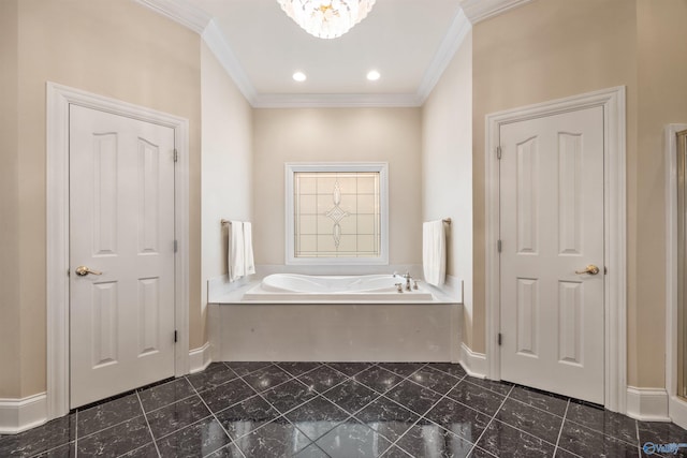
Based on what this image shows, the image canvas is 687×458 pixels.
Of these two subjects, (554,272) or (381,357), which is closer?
(554,272)

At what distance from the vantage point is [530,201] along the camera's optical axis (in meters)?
2.01

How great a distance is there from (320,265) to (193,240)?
165cm

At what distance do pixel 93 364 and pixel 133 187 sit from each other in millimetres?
1179

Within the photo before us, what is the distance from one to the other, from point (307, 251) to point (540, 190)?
255 centimetres

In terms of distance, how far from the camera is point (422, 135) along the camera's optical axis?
3.54 meters

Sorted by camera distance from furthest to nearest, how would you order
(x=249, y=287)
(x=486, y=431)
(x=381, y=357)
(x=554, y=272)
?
1. (x=249, y=287)
2. (x=381, y=357)
3. (x=554, y=272)
4. (x=486, y=431)

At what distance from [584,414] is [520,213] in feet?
4.18

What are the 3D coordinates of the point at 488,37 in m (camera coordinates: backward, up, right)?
(-2.13, 1.43, 1.08)

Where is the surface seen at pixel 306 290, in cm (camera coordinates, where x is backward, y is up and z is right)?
(-330, -70, -43)

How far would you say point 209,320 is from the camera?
242 cm

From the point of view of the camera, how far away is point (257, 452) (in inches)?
56.6

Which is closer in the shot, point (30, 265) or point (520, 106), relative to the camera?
point (30, 265)

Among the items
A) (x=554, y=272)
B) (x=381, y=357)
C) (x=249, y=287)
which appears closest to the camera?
(x=554, y=272)

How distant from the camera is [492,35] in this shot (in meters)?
2.12

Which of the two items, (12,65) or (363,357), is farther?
(363,357)

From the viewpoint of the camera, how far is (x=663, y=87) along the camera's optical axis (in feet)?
5.46

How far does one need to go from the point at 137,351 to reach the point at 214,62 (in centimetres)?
241

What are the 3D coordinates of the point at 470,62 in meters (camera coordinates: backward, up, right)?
(-2.24, 1.30, 0.99)

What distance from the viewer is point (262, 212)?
11.9 ft

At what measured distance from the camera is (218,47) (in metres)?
2.53

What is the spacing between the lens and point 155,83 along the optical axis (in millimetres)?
2078

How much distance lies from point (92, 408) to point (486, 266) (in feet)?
9.18
